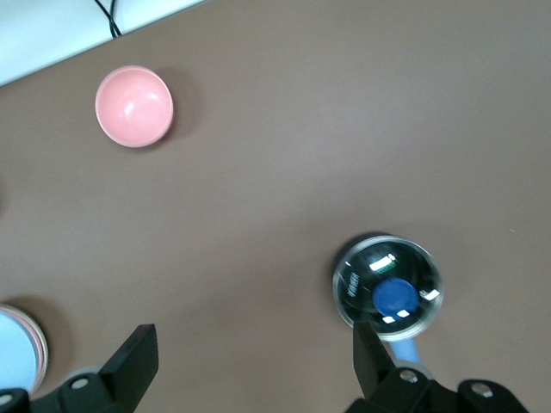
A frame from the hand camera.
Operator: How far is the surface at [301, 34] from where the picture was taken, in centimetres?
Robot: That's 59.8 centimetres.
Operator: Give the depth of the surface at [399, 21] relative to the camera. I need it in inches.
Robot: About 23.0 inches from the camera.
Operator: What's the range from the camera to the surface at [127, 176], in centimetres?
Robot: It's roughly 64.1 centimetres from the lens.
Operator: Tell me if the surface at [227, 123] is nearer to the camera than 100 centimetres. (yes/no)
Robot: yes
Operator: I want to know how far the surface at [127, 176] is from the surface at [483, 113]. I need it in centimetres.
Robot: It's about 66.7 centimetres.
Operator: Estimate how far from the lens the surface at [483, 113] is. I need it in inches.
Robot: It's 23.1 inches away.
